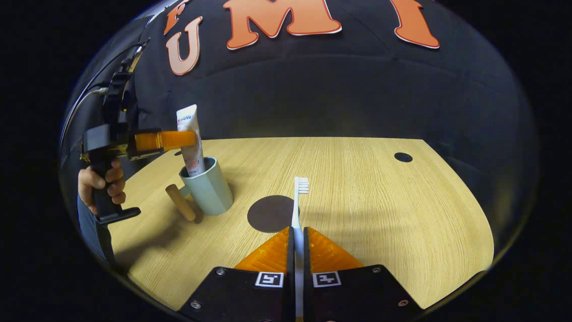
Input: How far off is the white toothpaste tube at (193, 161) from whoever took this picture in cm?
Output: 22.6
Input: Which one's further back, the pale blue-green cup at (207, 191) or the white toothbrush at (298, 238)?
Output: pale blue-green cup
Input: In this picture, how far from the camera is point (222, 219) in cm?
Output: 25.5
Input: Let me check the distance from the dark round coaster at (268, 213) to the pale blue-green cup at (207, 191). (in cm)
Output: 10.9
